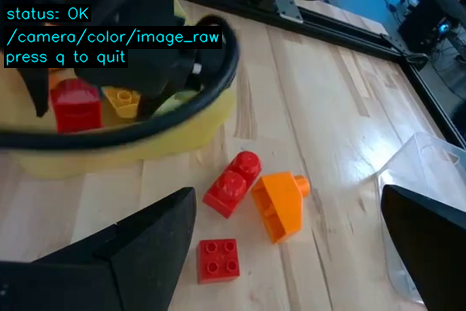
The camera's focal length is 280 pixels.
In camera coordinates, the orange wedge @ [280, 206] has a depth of 0.274 m.
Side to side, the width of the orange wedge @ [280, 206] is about 0.057 m.
